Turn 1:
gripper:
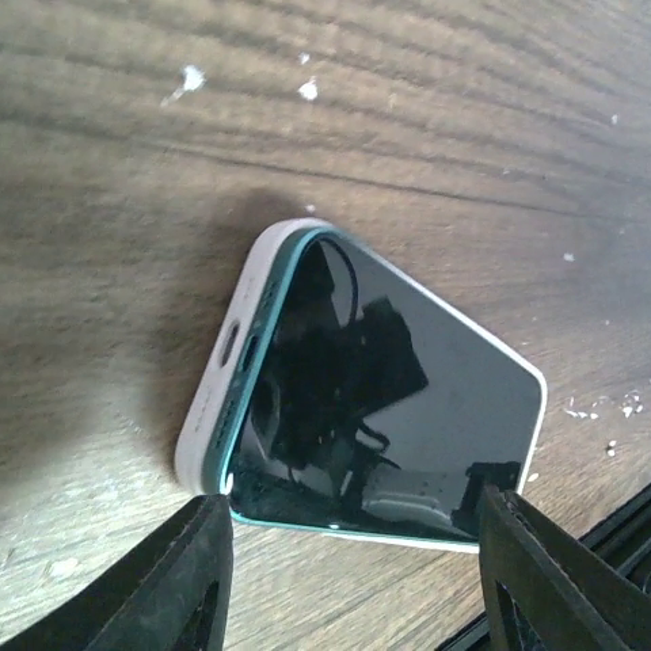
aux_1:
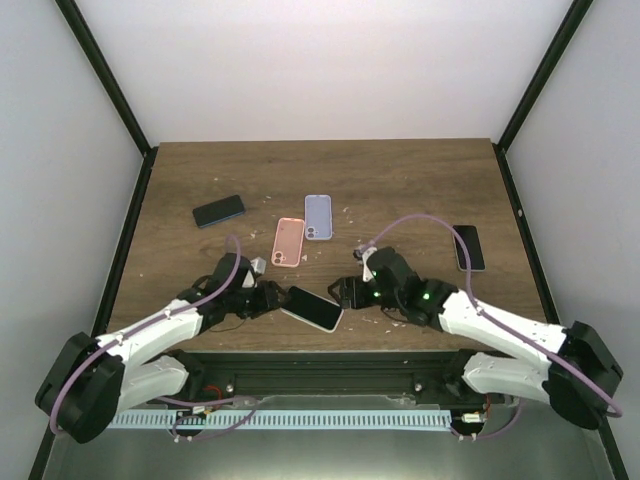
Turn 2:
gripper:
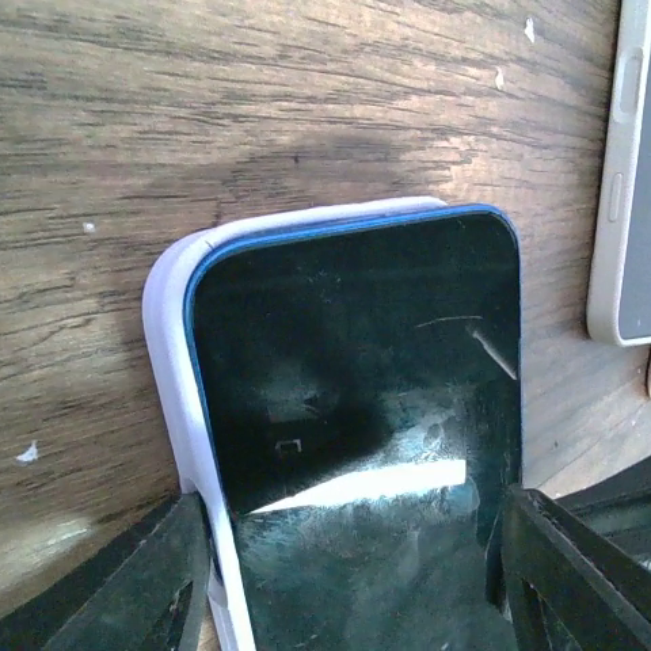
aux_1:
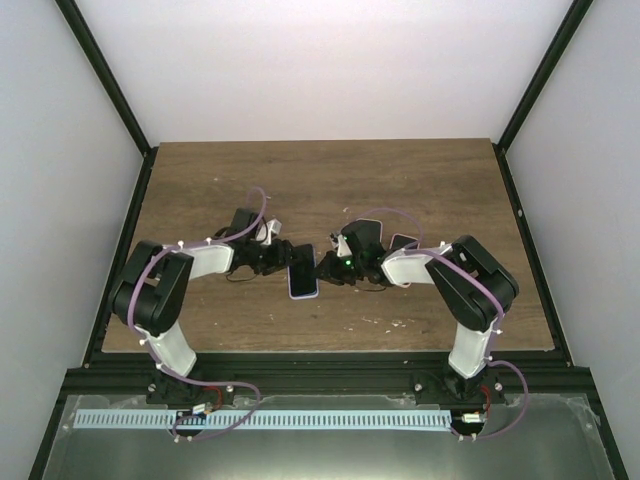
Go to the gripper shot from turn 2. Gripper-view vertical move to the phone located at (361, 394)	up
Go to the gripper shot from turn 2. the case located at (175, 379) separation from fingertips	1.6 inches
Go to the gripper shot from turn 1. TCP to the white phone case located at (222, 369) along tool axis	1.4 inches
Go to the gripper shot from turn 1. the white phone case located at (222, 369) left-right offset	1.2 inches left
